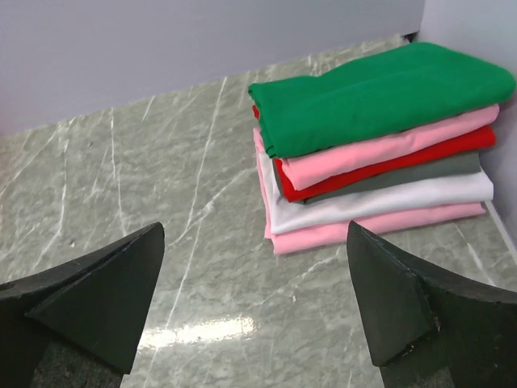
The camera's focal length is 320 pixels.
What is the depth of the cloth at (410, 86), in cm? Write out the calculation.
Actual size: about 26.9 cm
Opposite edges: (260, 124), (494, 65)
Size in the image = sqrt((494 - 260)^2 + (124 - 65)^2) = 241 px
Depth = focal length * actual size / size in the image = 320 * 26.9 / 241 = 35.7 cm
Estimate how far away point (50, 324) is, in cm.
7.2
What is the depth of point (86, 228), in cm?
51.5
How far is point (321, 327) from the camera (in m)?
0.374
